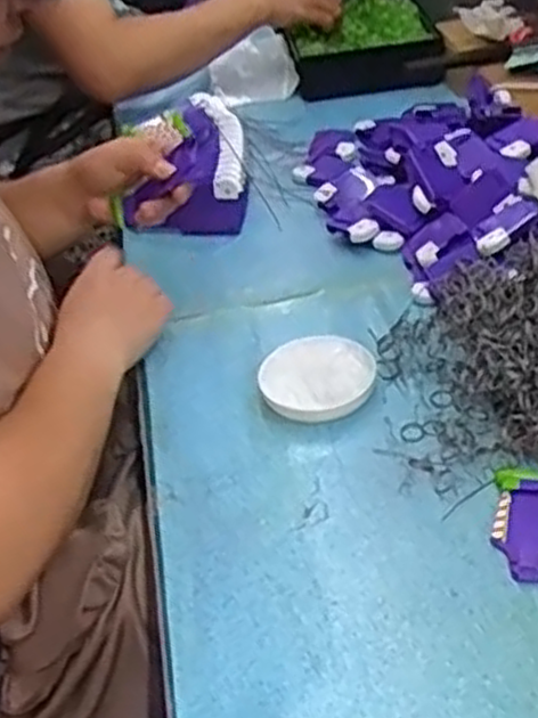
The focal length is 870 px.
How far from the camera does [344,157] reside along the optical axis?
100.6 cm

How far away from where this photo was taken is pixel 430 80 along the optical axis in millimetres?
1149

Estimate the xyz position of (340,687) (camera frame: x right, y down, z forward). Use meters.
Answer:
(0.041, 0.191, 0.485)

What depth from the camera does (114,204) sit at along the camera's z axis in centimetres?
81.5

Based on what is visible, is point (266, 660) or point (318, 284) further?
point (318, 284)

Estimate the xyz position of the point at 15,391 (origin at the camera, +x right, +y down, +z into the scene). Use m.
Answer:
(-0.189, 0.026, 0.681)

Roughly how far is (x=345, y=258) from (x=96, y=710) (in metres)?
0.474

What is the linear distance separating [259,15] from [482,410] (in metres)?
0.752

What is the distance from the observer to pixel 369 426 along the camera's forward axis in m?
0.654

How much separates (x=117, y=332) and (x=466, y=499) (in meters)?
0.311

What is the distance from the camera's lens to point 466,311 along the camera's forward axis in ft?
2.111

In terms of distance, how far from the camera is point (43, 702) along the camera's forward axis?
0.692 meters

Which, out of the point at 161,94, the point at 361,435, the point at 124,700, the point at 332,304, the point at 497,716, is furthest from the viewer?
the point at 161,94

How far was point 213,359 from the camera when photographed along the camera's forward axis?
0.768m

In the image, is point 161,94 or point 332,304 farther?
point 161,94

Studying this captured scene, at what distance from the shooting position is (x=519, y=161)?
0.834 meters

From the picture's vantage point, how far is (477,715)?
45.8cm

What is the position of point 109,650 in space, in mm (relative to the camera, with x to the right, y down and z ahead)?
(-129, 237, 703)

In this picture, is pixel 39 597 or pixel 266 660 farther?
pixel 39 597

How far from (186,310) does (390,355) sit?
21.1cm

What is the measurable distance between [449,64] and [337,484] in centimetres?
69.0

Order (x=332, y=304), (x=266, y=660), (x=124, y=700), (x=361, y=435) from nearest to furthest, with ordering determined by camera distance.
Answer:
(x=266, y=660) → (x=361, y=435) → (x=124, y=700) → (x=332, y=304)

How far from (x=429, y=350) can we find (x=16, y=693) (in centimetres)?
43.1
